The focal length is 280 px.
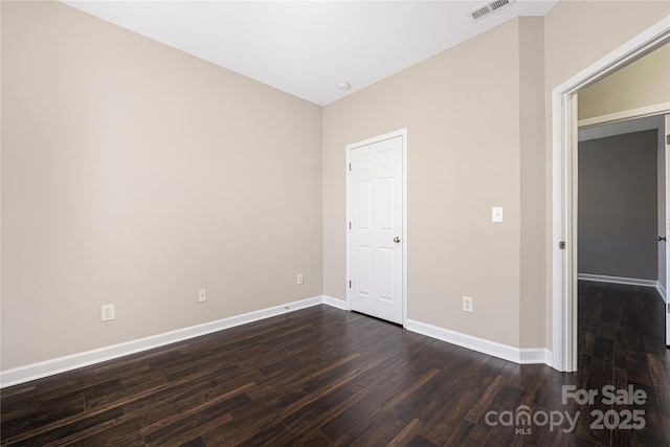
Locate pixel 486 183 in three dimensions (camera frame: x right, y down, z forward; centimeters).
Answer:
(134, -35, 251)

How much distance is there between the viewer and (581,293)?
14.9 ft

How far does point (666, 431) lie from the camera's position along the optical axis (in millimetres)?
1521

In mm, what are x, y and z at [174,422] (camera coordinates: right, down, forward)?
(-925, 1145, 1638)

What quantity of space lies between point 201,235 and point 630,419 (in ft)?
11.4

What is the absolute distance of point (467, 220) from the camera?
2627 mm

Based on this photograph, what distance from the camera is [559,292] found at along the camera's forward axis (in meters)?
2.17

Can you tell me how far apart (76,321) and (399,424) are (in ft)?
8.27

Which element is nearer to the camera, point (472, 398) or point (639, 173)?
point (472, 398)

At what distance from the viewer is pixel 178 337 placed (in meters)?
2.77

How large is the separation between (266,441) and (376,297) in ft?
7.01

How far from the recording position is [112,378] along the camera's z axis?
2.11 m

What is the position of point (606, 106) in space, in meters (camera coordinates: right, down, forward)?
(2.67, -1.15, 2.79)

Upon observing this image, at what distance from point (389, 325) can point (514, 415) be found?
5.18ft

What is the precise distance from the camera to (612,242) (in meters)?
5.39

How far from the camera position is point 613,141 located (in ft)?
17.6

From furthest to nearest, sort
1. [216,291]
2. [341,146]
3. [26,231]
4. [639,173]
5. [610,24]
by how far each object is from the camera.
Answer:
[639,173], [341,146], [216,291], [26,231], [610,24]

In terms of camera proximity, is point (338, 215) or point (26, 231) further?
point (338, 215)

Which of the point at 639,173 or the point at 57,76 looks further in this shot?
the point at 639,173

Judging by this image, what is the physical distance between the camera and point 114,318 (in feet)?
7.94

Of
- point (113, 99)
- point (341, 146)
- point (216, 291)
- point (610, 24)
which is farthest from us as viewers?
point (341, 146)

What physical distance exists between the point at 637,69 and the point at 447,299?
2733mm

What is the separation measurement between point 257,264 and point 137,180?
147cm
